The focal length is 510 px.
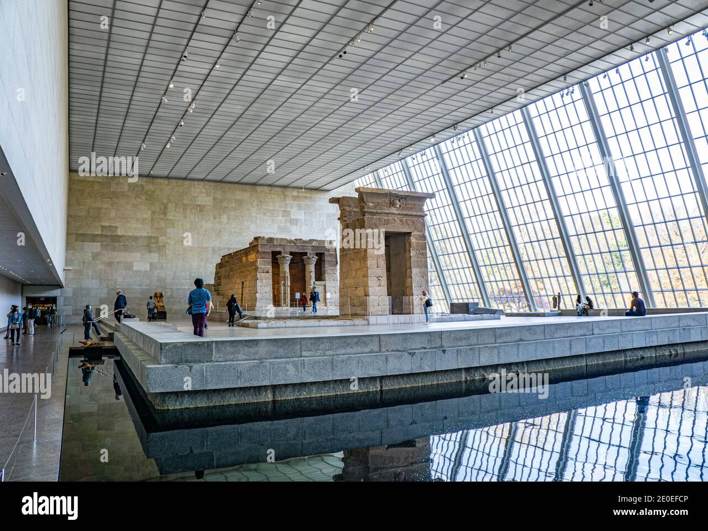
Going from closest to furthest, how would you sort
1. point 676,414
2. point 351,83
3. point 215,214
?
1. point 676,414
2. point 351,83
3. point 215,214

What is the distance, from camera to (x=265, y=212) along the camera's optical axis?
4120 cm

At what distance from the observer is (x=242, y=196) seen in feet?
133

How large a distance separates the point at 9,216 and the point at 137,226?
28944 mm

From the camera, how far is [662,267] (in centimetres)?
2312

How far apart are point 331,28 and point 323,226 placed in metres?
25.8

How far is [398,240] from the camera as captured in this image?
1998cm

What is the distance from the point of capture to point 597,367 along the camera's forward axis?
13.3 metres

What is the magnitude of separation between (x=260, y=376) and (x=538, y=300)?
2423 centimetres

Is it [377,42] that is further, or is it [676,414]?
[377,42]

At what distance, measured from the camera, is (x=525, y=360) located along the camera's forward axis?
12111 millimetres

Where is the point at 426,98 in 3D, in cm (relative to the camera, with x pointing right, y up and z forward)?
(354, 818, 2484)

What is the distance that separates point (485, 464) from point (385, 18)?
16234mm

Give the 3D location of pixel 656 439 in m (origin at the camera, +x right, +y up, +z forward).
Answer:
(3.81, -2.19, 6.38)

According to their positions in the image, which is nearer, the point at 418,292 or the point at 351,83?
the point at 418,292

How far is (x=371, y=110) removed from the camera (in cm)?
2619

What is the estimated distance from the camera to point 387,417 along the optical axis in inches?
319

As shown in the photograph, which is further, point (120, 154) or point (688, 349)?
point (120, 154)

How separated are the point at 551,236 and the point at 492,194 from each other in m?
4.80

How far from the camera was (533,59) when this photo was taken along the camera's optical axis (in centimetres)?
2088

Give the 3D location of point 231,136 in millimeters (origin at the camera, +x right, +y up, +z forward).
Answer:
(-7116, 7522, 29527)

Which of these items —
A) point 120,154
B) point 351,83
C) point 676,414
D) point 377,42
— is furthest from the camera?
point 120,154

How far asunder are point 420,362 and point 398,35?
13.4 metres
